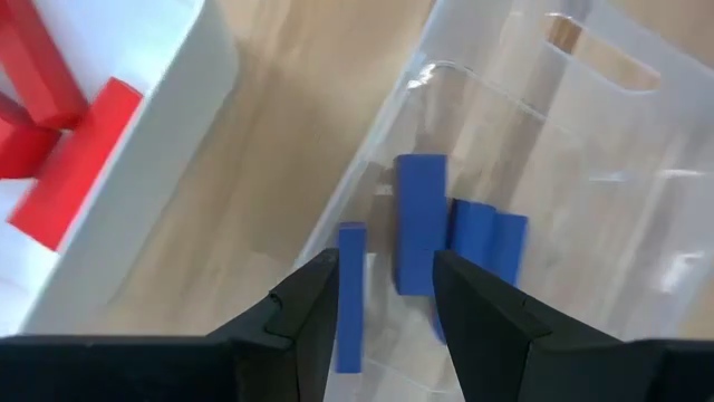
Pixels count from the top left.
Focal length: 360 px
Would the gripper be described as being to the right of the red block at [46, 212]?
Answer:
yes
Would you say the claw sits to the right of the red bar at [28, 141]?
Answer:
yes
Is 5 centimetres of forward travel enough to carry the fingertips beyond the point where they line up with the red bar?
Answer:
no
